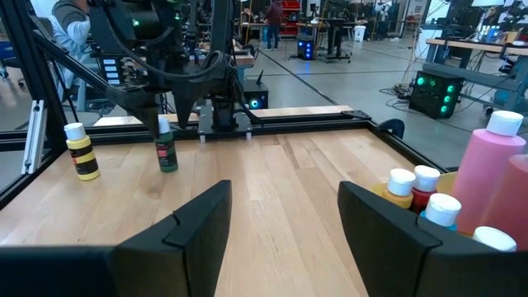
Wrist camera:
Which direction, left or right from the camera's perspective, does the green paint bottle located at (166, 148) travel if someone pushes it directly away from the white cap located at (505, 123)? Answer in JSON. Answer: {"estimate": "left"}
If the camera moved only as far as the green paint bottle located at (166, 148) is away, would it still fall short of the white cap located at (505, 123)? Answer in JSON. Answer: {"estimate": "no"}
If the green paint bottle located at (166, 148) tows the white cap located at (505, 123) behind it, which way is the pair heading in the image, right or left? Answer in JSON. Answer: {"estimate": "left"}
